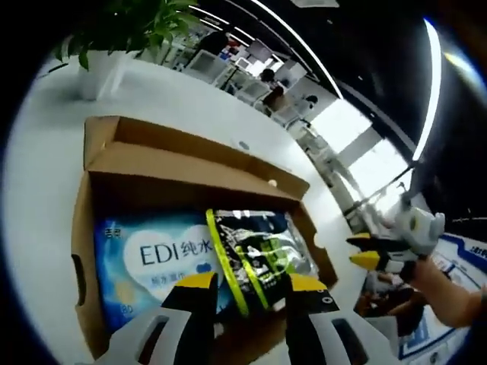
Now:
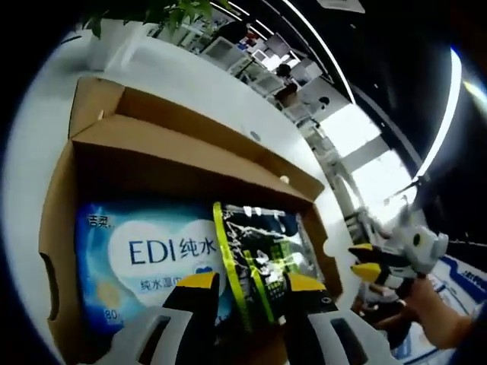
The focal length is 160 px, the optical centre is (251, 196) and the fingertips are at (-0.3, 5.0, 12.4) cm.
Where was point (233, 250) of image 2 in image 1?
[226, 247]
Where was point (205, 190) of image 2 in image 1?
[200, 200]
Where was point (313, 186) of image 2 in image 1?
[299, 186]
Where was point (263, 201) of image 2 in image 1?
[252, 205]
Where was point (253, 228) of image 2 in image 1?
[243, 229]
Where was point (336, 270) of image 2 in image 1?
[328, 259]
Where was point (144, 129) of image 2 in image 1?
[142, 153]
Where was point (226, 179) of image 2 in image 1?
[213, 189]
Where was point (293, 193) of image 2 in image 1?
[279, 195]
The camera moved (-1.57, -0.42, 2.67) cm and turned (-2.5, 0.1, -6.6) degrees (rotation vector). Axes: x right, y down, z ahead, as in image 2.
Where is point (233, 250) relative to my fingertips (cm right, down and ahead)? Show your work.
Same point in image 1: (226, 247)
Lens distortion: small
Without the rotation = (226, 247) rotated by (2.5, -0.1, 6.6) degrees = (221, 236)
Disparity in y = 236 - 250 = -14 px
Pixels from centre = 236 - 196 = 40 px
Depth = (focal length × move down - pixels from centre × move ahead) / disparity = (160 × (-0.42) - 40 × 2.67) / (-14) = (-67.2 - 106.8) / (-14) = -174 / (-14) = 12.4 cm
Right of the camera ≈ -1.5 cm
Down from the camera ≈ 4.3 cm
From the fingertips = (right, down, depth) - fingertips = (-1.5, 4.3, 12.4) - (-0.3, 5.0, 12.4) = (-1.2, -0.7, 0.0) cm
Is that point where the fingertips would close? yes
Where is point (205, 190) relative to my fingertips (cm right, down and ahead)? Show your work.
Same point in image 1: (200, 200)
Lens distortion: small
Without the rotation = (200, 200) rotated by (2.5, -0.1, 6.6) degrees = (200, 187)
Disparity in x = 200 - 205 = -5 px, too small to triangulate
Depth ≈ 13.3 cm
Right of the camera ≈ -4.0 cm
Down from the camera ≈ -0.5 cm
From the fingertips = (right, down, depth) - fingertips = (-4.0, -0.5, 13.3) - (-0.3, 5.0, 12.4) = (-3.7, -5.5, 0.9) cm
Is that point where the fingertips would close? no
